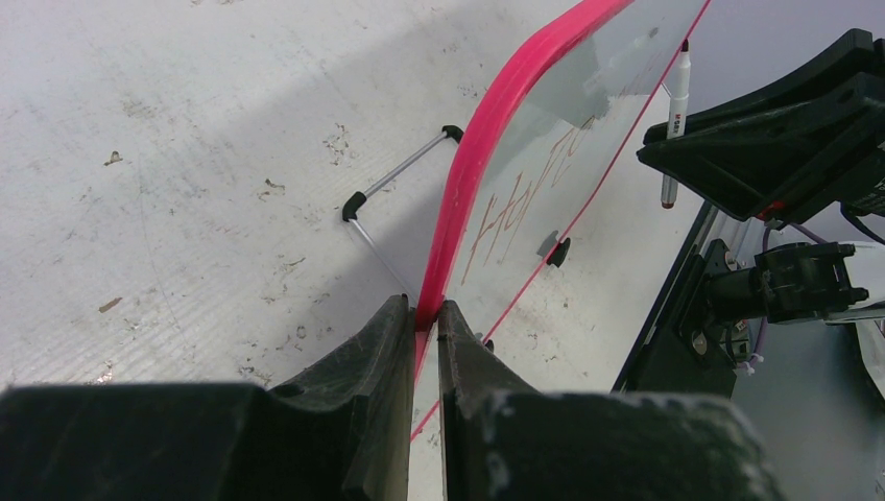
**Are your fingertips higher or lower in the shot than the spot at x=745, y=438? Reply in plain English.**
The fingertips are higher in the shot.

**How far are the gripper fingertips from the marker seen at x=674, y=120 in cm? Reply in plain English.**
The fingertips are 24.0 centimetres from the marker seen at x=674, y=120.

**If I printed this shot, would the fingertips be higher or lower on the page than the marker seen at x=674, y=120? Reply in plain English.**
In the shot, the fingertips appear lower than the marker seen at x=674, y=120.

